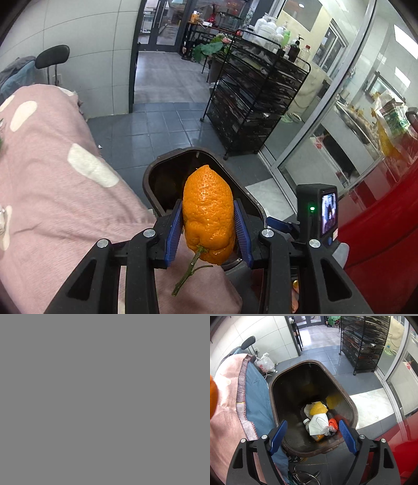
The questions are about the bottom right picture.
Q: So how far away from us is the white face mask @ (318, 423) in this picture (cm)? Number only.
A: 41.9
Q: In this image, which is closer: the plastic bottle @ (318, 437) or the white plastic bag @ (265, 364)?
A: plastic bottle
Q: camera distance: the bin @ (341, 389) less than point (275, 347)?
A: yes
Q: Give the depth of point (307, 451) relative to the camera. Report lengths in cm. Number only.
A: 17.0
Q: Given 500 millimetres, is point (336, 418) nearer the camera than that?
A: yes
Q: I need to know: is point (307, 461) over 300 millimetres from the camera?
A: yes
